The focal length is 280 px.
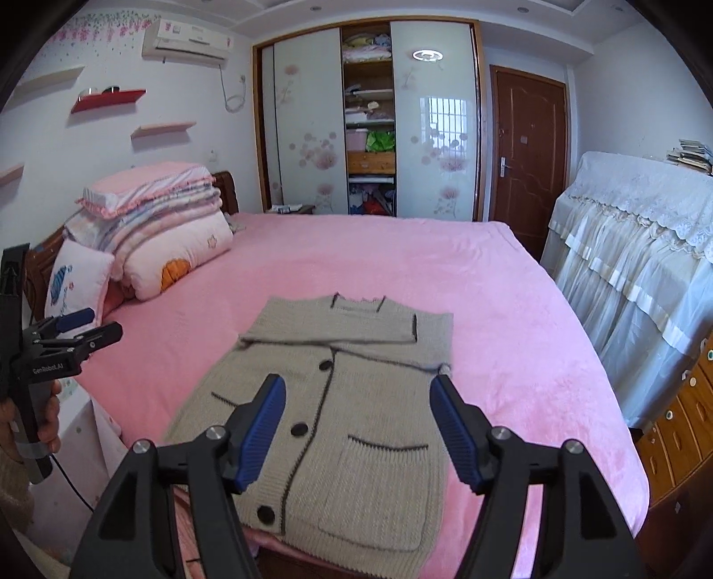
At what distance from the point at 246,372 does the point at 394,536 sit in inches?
17.23

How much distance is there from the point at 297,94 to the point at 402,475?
2.862 metres

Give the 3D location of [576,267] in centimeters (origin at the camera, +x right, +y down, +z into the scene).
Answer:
(127.5, -22.7, 119.7)

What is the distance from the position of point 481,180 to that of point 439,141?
19.40 inches

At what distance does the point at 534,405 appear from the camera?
1.399 ft

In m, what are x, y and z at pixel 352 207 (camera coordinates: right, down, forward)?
(-0.048, -0.973, 2.571)

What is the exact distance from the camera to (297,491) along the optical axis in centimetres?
32.3

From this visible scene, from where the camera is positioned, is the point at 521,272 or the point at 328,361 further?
the point at 521,272

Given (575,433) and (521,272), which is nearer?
(575,433)

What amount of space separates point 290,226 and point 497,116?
244.9 cm

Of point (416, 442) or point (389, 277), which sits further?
point (389, 277)

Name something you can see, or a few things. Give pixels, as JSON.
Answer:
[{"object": "air conditioner", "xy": [190, 40]}]

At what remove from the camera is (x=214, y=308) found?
0.799 meters

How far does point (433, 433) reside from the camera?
40.4 cm

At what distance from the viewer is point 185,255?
3.312ft

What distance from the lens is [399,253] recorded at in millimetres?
1136

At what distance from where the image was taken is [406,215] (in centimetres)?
237.0

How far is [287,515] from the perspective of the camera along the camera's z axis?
0.967ft
